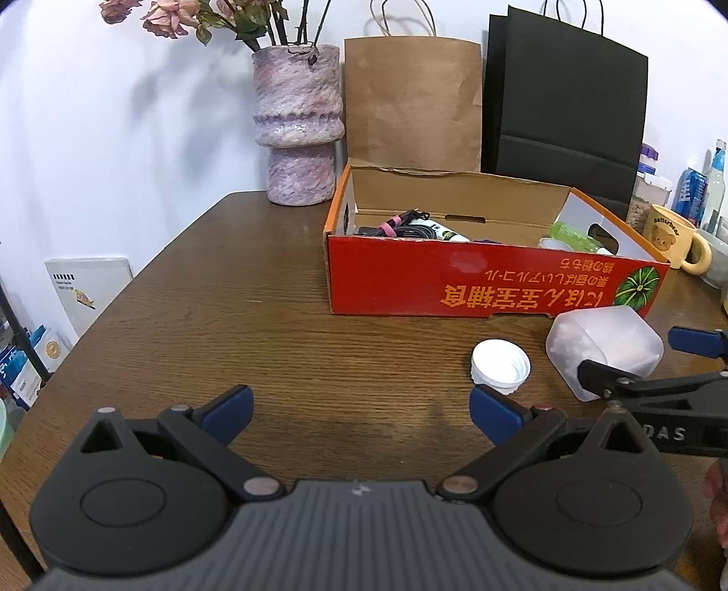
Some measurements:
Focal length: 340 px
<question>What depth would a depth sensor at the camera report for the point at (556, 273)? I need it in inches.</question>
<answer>9.5 in</answer>
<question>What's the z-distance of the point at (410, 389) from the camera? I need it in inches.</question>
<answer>8.4 in</answer>
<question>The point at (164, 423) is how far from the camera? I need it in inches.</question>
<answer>3.1 in</answer>
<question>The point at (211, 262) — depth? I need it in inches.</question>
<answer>13.9 in</answer>
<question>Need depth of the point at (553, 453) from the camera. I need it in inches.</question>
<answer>3.2 in</answer>
